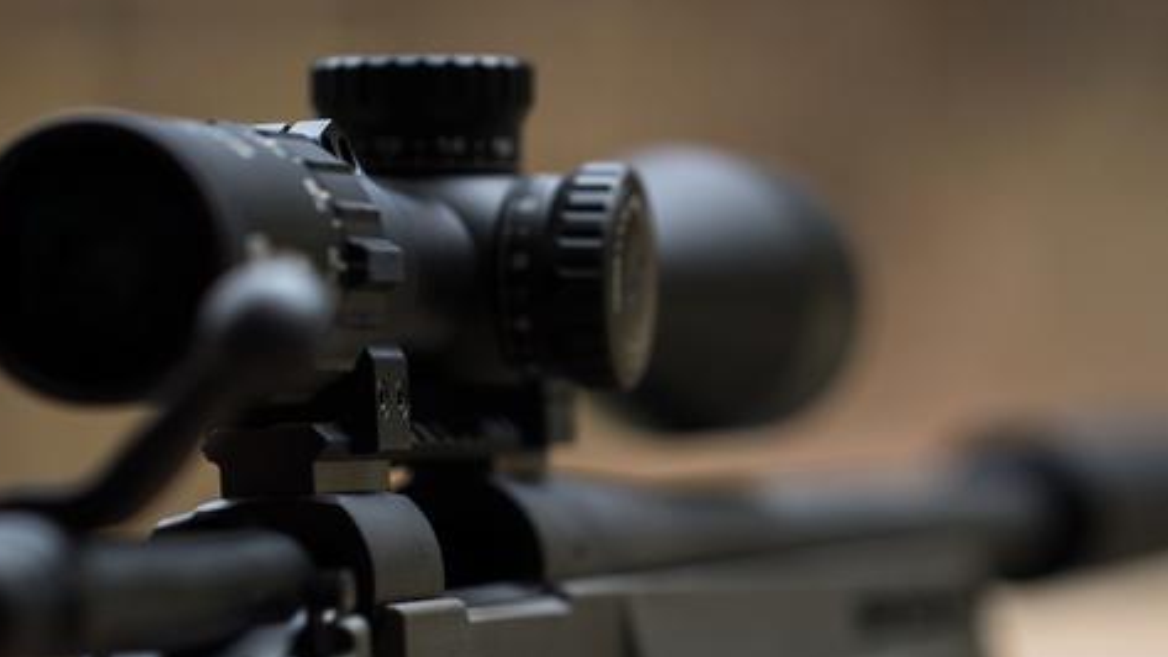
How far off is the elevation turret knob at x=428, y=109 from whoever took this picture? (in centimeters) 67 cm.
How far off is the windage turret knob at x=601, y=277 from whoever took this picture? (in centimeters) 66 cm.
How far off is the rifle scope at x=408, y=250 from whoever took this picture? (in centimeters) 63 cm.
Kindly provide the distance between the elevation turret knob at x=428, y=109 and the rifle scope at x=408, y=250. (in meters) 0.05 m.
